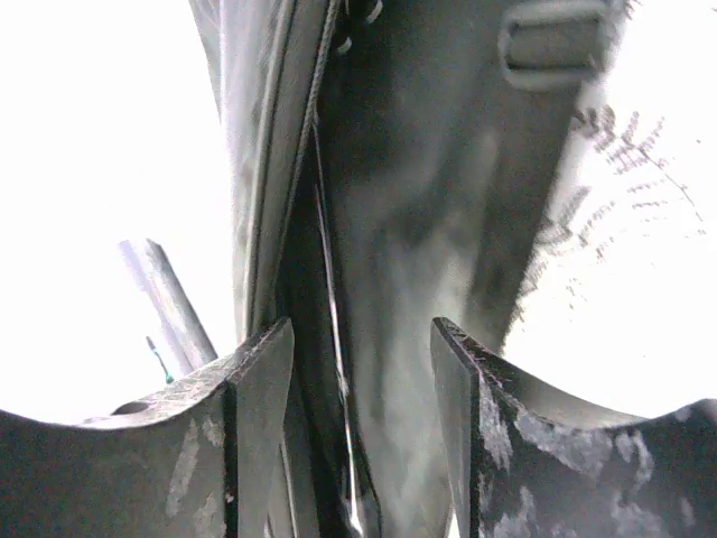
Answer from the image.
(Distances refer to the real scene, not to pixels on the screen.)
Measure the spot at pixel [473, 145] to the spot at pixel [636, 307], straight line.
6.7 cm

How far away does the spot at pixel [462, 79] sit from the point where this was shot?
13.1 cm

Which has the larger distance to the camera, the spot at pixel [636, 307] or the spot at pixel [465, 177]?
the spot at pixel [465, 177]

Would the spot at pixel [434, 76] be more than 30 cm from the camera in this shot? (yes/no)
no

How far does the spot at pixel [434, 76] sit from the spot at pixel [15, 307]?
70.0 cm

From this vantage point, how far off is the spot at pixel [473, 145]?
13.7 cm

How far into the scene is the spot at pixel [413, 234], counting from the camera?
17.0 cm

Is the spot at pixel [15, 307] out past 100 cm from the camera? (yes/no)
no

